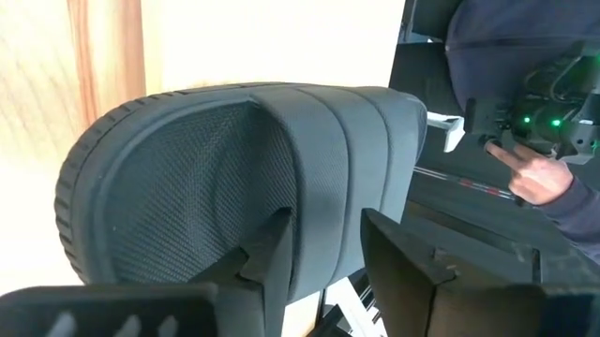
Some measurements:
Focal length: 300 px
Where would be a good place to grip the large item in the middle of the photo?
By the edge of its strap
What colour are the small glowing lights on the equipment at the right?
Green
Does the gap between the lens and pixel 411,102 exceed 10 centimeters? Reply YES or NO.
YES
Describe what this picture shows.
A dark slide sandal lies on a pale wooden surface in front of a gripper's black jaws, with a person's hand near some equipment at the right.
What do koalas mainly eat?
Koalas mainly eat eucalyptus leaves.
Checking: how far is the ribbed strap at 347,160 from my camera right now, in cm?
About 11.3 centimeters.
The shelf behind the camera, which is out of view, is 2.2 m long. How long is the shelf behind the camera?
The shelf is 2.2 m long.
